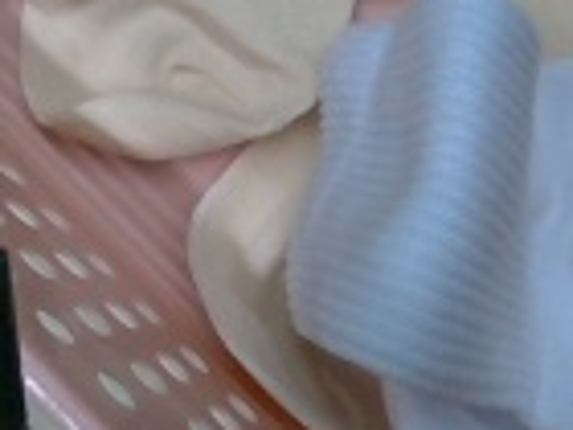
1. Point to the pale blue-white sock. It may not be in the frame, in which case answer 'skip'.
column 493, row 251
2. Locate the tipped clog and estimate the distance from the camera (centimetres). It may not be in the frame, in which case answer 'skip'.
skip
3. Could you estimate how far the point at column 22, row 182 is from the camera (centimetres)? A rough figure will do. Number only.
21
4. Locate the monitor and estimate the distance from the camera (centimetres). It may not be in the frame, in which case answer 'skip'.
skip
